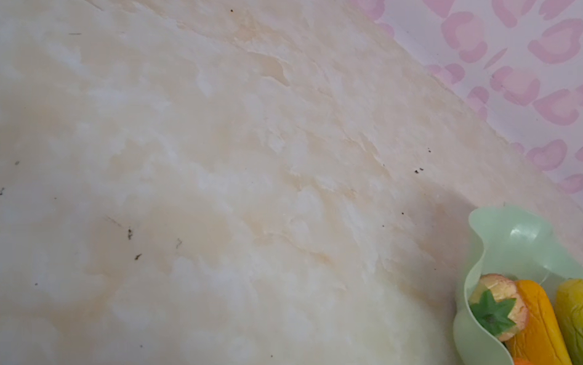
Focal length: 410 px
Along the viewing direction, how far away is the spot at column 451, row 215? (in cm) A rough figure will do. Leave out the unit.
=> 42
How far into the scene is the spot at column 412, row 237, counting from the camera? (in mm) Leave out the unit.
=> 361
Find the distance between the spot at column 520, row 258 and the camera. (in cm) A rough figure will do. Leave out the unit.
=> 38
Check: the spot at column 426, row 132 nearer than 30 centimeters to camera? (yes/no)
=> No
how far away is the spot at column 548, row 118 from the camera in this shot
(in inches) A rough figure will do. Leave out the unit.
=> 24
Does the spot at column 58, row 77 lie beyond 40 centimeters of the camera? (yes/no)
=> No
